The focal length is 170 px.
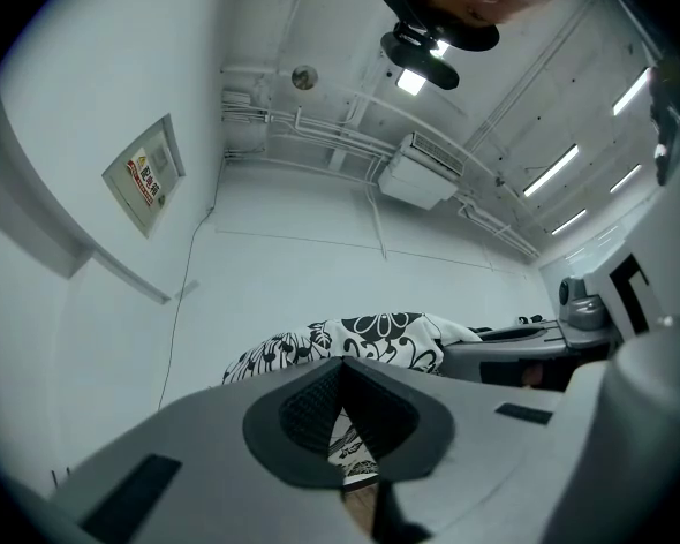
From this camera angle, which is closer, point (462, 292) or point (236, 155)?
point (236, 155)

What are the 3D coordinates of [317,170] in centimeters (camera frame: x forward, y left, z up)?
(175.7, 24.3, 112.5)

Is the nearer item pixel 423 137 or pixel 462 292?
pixel 423 137

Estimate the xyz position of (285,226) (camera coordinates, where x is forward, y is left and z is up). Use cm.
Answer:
(142.3, 46.5, 39.0)

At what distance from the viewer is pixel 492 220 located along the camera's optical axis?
233.1cm

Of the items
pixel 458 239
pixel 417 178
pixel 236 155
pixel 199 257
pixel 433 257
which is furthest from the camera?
pixel 458 239

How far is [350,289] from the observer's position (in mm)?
1370

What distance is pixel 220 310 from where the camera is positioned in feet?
3.252

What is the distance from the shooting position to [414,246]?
186.7 centimetres

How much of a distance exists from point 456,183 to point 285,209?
2.342 meters

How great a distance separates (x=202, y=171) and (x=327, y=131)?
119.7cm

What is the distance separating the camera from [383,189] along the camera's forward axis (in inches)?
72.46

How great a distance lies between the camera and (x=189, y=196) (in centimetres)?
100.6

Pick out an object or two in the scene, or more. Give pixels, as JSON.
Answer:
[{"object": "cushion", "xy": [364, 337]}]

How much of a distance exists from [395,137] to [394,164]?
1.669 ft

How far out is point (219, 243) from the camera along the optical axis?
1.170 metres

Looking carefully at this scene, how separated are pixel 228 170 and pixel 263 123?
2.027ft

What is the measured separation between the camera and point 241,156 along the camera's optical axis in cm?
139.5
